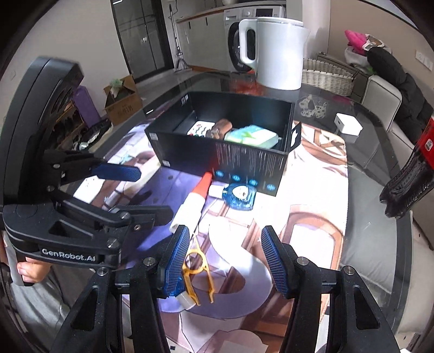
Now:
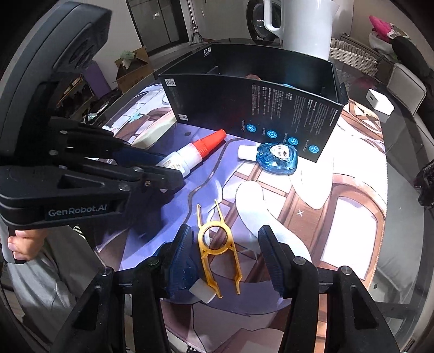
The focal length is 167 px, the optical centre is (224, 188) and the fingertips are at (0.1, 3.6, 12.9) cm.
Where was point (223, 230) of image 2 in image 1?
[199, 255]
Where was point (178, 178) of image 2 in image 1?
[167, 216]
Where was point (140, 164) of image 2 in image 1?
[128, 208]
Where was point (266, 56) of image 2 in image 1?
[236, 101]
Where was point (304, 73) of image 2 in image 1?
[269, 115]
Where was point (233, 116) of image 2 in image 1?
[205, 164]
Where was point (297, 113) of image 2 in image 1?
[252, 162]
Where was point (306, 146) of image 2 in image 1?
[264, 185]
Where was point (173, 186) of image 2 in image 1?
[162, 223]
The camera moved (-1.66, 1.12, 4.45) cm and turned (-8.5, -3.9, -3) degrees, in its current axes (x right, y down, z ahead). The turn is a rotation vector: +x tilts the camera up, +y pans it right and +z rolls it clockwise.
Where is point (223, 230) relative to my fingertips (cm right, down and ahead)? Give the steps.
In image 1: (199, 255)
Lens distortion: too large to triangulate
Depth by eye ≈ 13.4 cm
Right of the camera = (x − centre x) × depth / focal length = (223 − 224) × 13.4 / 167 = -0.1 cm
Down from the camera = (y − centre y) × depth / focal length = (230 − 188) × 13.4 / 167 = 3.4 cm
Offset = (right, down, depth) − fingertips = (-0.1, 3.4, 13.4) − (0.1, 3.6, 12.9) = (-0.2, -0.2, 0.5) cm
Would closing now pinch that exact spot? maybe
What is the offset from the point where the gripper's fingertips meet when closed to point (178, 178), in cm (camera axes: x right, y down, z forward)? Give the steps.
In image 1: (167, 216)
Lens distortion: too large to triangulate
Depth by eye ≈ 14.2 cm
Right of the camera = (x − centre x) × depth / focal length = (178 − 224) × 14.2 / 167 = -3.9 cm
Down from the camera = (y − centre y) × depth / focal length = (178 − 188) × 14.2 / 167 = -0.9 cm
Offset = (right, down, depth) − fingertips = (-3.9, -0.9, 14.2) − (0.1, 3.6, 12.9) = (-4.0, -4.5, 1.3) cm
Would closing now pinch that exact spot? no
